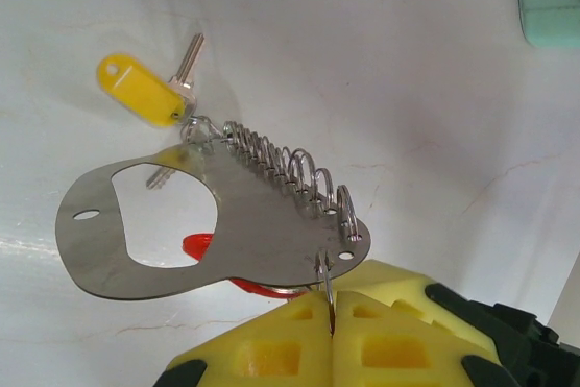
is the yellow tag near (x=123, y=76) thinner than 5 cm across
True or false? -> true
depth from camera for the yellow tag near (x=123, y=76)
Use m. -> It's about 0.213 m away.
